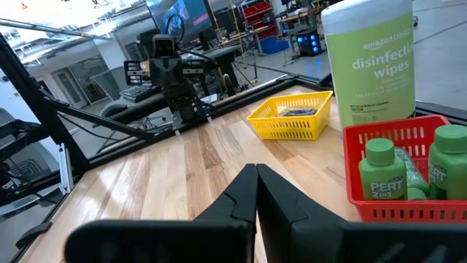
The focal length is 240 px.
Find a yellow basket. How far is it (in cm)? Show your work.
Pixel: (300, 127)
Edges: (249, 115), (329, 115)
Size in the image = 329 - 249 = 80 px
Real size: about 16.2 cm
Distance = focal length * real size / size in the image = 240 * 16.2 / 80 = 48.6 cm
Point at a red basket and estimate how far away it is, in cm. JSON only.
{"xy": [411, 131], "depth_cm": 30.9}
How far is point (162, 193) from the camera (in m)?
0.464
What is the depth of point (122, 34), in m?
4.296
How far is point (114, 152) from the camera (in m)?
0.749
